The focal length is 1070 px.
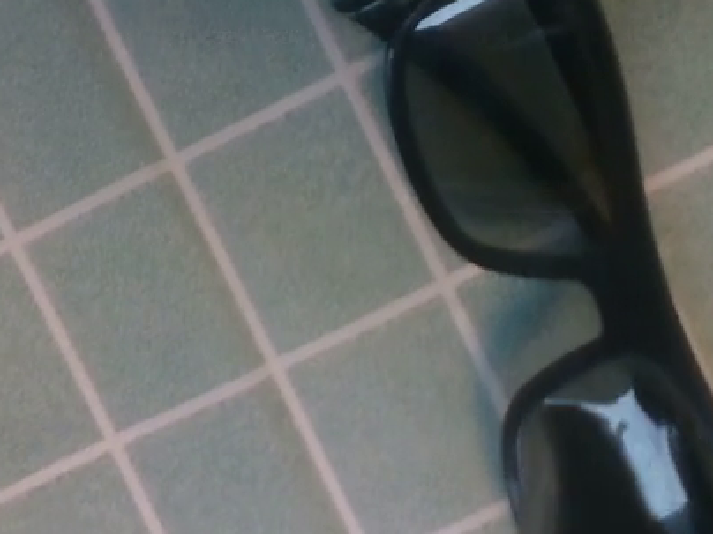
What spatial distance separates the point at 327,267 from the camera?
0.239 m

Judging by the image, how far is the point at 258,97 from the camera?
0.237 metres

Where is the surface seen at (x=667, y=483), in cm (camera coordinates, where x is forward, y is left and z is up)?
(22.6, -6.4, -4.5)

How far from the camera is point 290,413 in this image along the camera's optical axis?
24.1 centimetres

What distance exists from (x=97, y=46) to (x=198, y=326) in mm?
66

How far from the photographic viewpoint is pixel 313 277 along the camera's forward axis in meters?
0.239

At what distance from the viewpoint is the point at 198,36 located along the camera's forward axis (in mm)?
236

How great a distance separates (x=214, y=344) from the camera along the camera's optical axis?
24.0 cm

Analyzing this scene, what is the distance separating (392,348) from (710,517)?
0.073 meters

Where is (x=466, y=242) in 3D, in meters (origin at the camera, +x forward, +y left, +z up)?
(0.228, -0.023, 0.005)

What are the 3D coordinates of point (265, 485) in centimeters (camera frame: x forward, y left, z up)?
(24.1, 2.1, -5.0)

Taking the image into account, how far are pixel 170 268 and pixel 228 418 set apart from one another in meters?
0.037

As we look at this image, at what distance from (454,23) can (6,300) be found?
11.6 centimetres

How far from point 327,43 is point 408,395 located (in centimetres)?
8.0

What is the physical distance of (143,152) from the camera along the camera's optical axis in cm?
23.8

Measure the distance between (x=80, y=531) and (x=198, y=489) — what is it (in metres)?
0.029

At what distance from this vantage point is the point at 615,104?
0.226 metres

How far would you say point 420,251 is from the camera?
0.239 m
